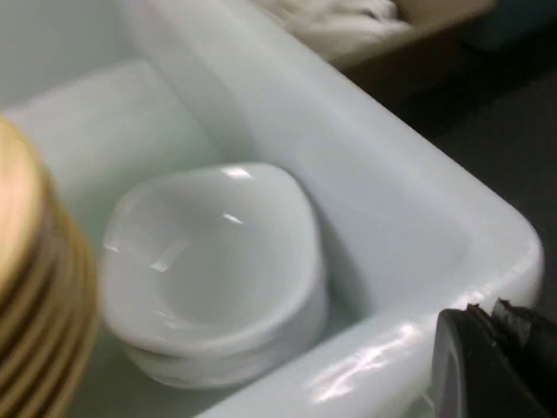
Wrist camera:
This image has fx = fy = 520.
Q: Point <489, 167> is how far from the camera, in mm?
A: ~425 mm
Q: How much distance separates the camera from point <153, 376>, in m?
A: ~0.301 m
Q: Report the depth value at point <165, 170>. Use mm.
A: ~477 mm
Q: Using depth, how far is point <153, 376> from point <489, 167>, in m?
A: ~0.302 m
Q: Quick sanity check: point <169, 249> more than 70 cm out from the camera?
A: no
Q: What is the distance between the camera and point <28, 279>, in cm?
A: ~23.2 cm
